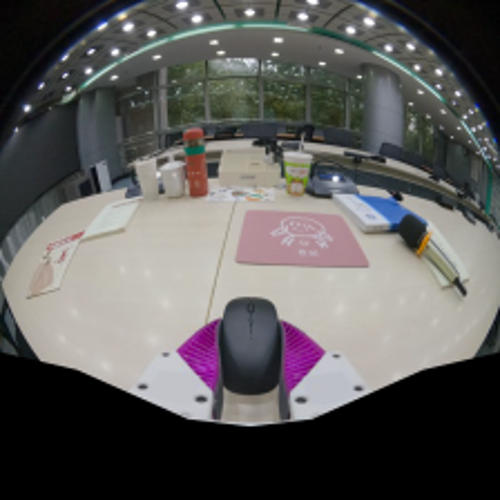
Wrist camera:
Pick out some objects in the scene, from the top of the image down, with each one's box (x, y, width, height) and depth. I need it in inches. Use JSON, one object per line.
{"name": "red bottle", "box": [183, 127, 25, 69], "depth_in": 19.4}
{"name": "beige box", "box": [219, 147, 62, 41], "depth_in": 26.5}
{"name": "green and white cup", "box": [283, 152, 29, 44], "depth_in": 20.2}
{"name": "white mug", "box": [136, 158, 22, 43], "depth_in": 21.7}
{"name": "white mug", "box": [161, 161, 24, 38], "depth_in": 21.5}
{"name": "gray electronic device", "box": [306, 165, 53, 34], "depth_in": 24.2}
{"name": "blue and white box", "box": [333, 194, 93, 38], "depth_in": 17.9}
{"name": "white notebook", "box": [83, 196, 60, 45], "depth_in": 19.6}
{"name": "pink mouse pad", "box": [237, 210, 131, 58], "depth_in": 16.0}

